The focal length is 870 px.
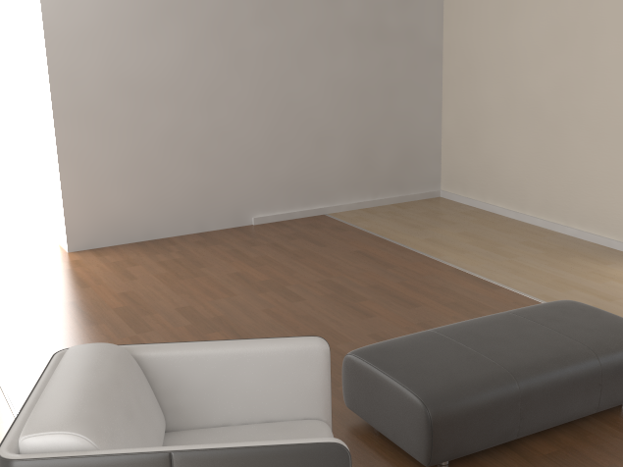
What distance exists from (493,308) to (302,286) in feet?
4.02

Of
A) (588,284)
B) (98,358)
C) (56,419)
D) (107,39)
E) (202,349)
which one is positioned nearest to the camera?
(56,419)

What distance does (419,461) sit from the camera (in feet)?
10.8

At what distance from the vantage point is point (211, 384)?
9.58ft

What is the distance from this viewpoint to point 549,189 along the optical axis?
22.1 feet

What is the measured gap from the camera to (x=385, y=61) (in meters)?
7.43

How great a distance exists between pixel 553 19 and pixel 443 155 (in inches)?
70.5

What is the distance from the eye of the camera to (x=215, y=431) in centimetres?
292

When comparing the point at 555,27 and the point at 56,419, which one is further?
the point at 555,27

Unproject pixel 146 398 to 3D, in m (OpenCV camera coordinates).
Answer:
(-0.52, 0.53, 2.76)

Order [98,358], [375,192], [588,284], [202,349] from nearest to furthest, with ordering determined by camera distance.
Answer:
[98,358] < [202,349] < [588,284] < [375,192]

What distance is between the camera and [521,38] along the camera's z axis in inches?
267

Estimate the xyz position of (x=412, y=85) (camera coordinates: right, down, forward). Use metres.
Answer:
(0.88, -1.29, 7.61)

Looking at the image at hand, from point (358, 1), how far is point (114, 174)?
2.45m

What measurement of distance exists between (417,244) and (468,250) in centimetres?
40

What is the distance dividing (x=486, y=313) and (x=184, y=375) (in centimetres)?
253

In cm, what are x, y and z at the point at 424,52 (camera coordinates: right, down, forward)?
(98, -157, 759)

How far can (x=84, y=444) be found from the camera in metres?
2.25

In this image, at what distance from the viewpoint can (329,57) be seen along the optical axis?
282 inches

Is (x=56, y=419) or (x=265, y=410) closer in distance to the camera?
(x=56, y=419)

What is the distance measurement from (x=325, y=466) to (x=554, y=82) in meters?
4.96

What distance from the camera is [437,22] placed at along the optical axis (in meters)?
7.59

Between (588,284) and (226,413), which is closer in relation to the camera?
(226,413)
